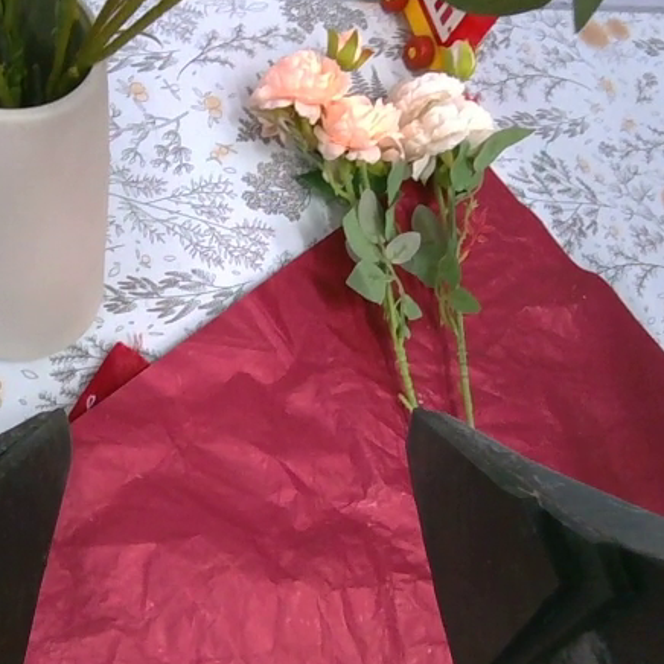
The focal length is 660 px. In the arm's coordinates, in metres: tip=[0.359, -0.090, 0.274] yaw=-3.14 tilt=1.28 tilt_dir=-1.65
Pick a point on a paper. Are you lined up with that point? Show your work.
Paper: pixel (253, 491)
Spot straight below the gripper: (124, 539)
Offset right in the picture ≈ 0.078 m
Offset up in the picture ≈ 0.033 m
Picture right, in the arm's axes = (cos(yaw), sin(yaw)) = (cos(-3.14), sin(-3.14)) = (-1.000, -0.002)
Picture up, in the arm's axes = (-sin(yaw), cos(yaw)) = (0.002, -1.000)
Move = offset right × picture right + offset up × picture up = 0.078 × (-1.000, -0.002) + 0.033 × (0.002, -1.000) = (-0.078, -0.033) m
New position = tip + move = (0.359, -0.090) + (-0.078, -0.033) = (0.281, -0.123) m
Length of the move = √((-0.078)² + (-0.033)²) = 0.085 m
Lined up (within 0.02 m)? 0.085 ≥ 0.02, so no
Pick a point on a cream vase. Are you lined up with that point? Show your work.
Cream vase: pixel (2, 200)
Spot straight below the gripper: (124, 539)
Offset right in the picture ≈ -0.070 m
Offset up in the picture ≈ 0.104 m
Picture right, in the arm's axes = (cos(yaw), sin(yaw)) = (cos(-3.14), sin(-3.14)) = (-1.000, -0.002)
Picture up, in the arm's axes = (-sin(yaw), cos(yaw)) = (0.002, -1.000)
Move = offset right × picture right + offset up × picture up = -0.070 × (-1.000, -0.002) + 0.104 × (0.002, -1.000) = (0.070, -0.104) m
New position = tip + move = (0.359, -0.090) + (0.070, -0.104) = (0.429, -0.194) m
Length of the move = √(0.070² + (-0.104)²) = 0.125 m
Lined up (within 0.02 m)? 0.125 ≥ 0.02, so no
